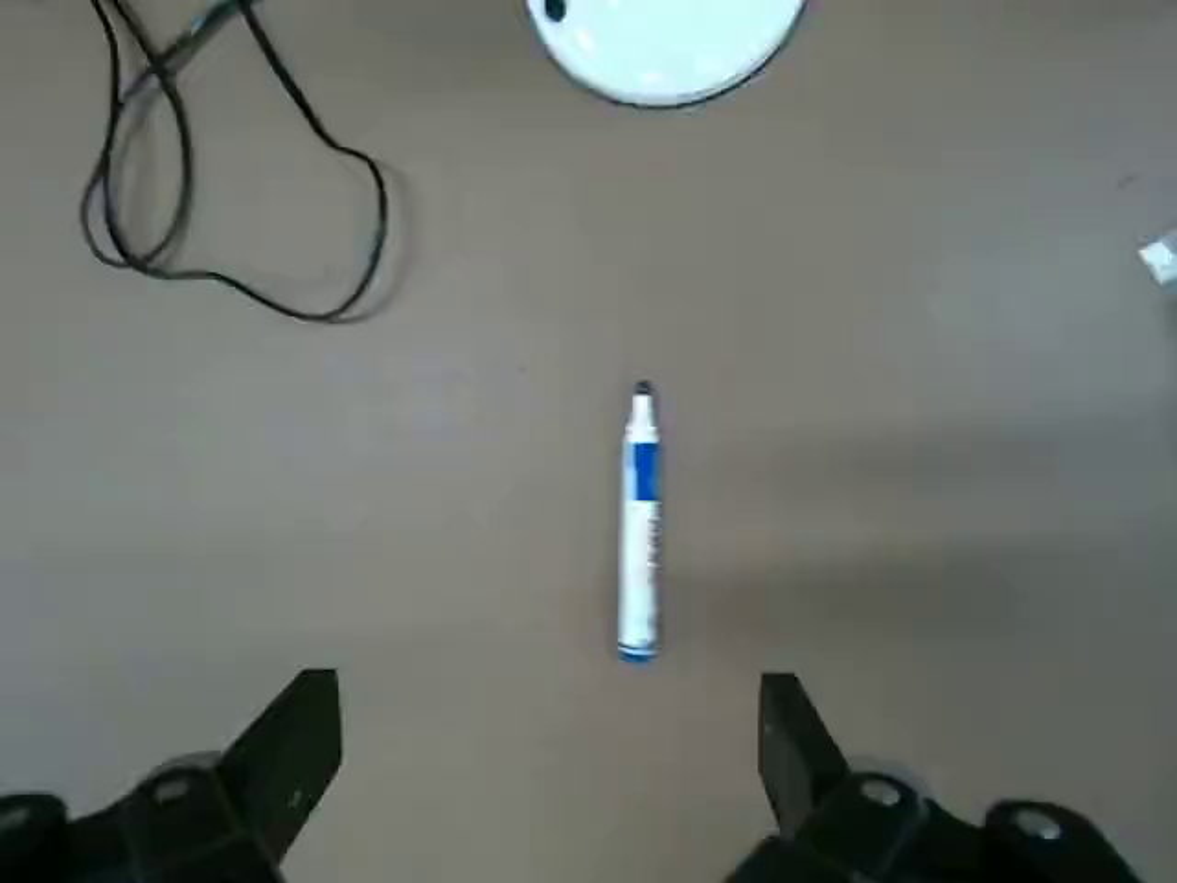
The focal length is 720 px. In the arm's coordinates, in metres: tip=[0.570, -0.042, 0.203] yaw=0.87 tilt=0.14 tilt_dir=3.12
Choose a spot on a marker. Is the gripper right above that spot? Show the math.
Marker: at (639, 451)
Spot straight below the gripper: (617, 546)
Gap right in the image ~ 0.010 m
Gap up in the image ~ 0.047 m
Image right, in the arm's axes = (cos(yaw), sin(yaw)) = (cos(0.87), sin(0.87)) = (0.645, 0.764)
Image up, in the arm's axes = (-sin(yaw), cos(yaw)) = (-0.764, 0.645)
Move = gap right * image right + gap up * image up = 0.010 * (0.645, 0.764) + 0.047 * (-0.764, 0.645) = (-0.029, 0.038) m
Target = tip + move = (0.570, -0.042) + (-0.029, 0.038) = (0.541, -0.004) m
Length of the move = sqrt((-0.029)**2 + 0.038**2) = 0.048 m
Lined up (within 0.02 m)? 0.048 >= 0.02, so no
